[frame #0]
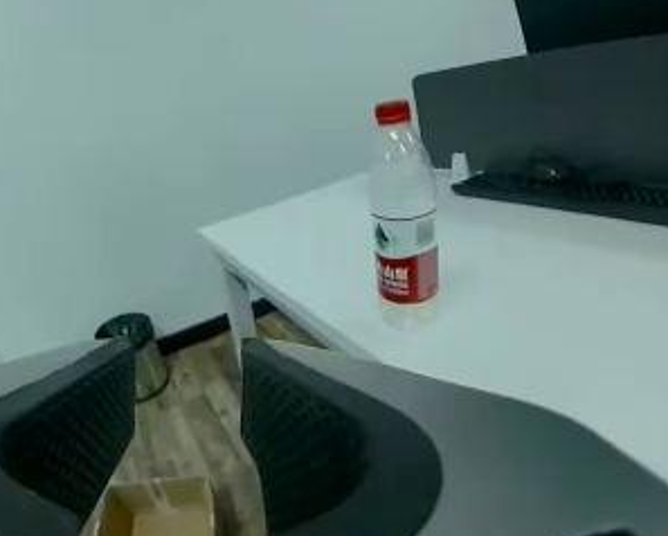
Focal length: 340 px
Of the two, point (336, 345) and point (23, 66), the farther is point (23, 66).
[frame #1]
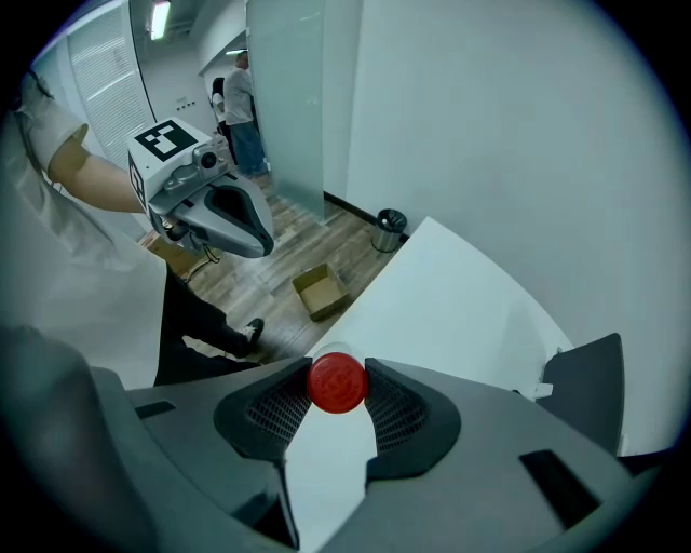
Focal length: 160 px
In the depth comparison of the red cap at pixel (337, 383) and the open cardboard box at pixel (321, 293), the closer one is the red cap.
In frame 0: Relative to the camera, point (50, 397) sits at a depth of 6.0 centimetres.
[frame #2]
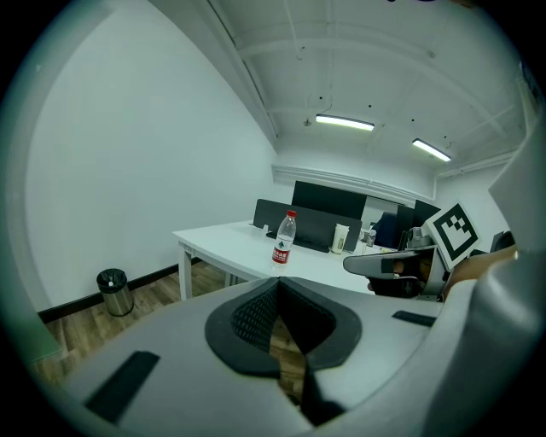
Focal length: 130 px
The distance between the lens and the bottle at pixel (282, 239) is 44.5 centimetres.
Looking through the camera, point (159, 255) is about 103.5 centimetres away.
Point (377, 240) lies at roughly 137.2 centimetres from the camera.
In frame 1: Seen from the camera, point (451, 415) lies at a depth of 4.2 centimetres.
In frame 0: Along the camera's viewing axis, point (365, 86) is 182.0 centimetres out.
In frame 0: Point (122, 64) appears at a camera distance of 99.6 centimetres.
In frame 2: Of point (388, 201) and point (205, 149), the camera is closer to point (205, 149).
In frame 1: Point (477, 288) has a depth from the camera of 39.0 centimetres.
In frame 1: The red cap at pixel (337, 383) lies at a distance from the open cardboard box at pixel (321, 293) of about 110.6 centimetres.
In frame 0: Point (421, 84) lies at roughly 82.2 centimetres from the camera.
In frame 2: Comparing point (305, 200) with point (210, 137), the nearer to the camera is point (305, 200).
